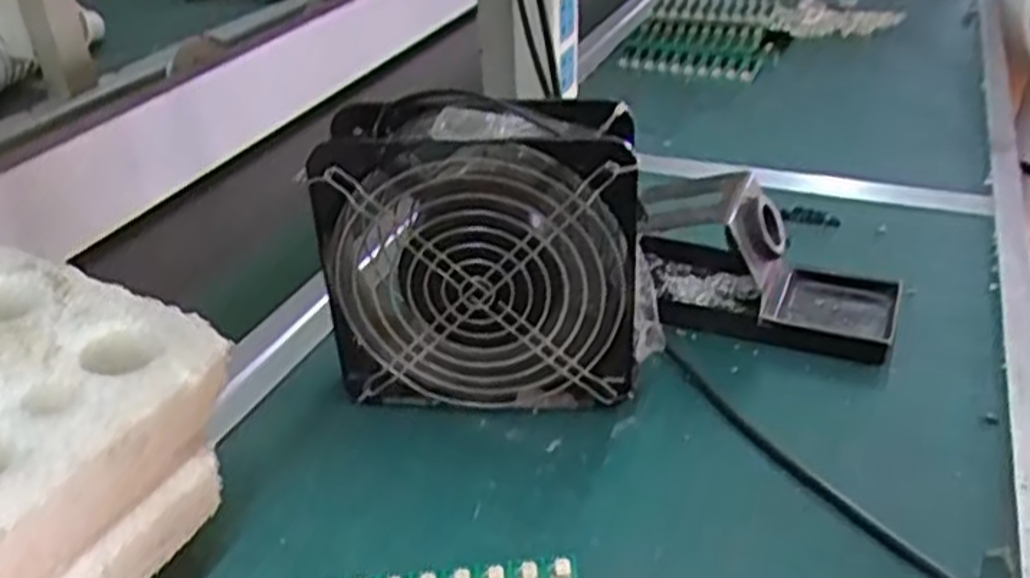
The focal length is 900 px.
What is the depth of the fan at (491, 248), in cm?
45.3
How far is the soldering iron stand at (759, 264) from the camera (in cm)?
52.3
